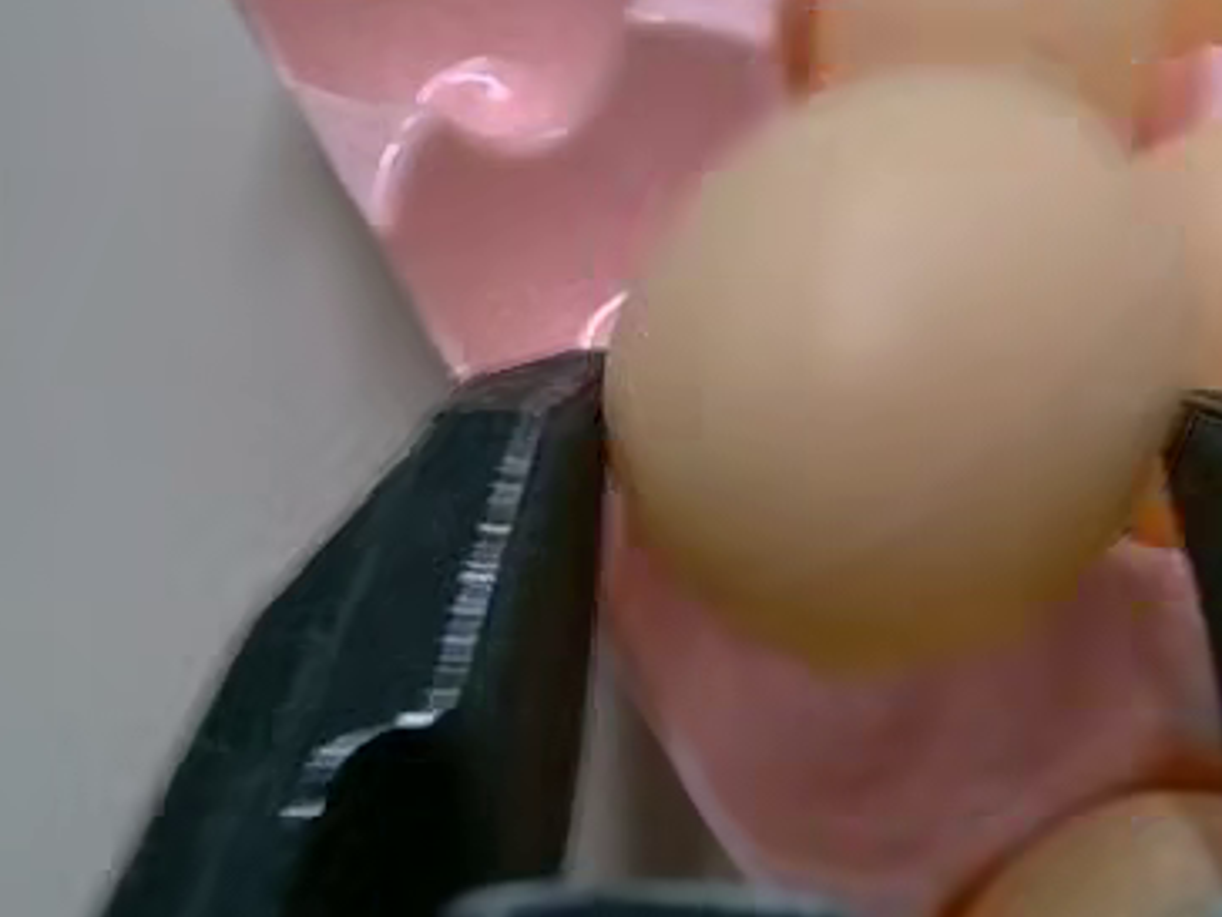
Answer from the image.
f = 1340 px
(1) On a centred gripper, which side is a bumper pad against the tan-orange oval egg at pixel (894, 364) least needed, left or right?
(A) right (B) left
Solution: (B) left
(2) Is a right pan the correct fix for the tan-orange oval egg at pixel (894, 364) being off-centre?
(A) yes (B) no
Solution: (A) yes
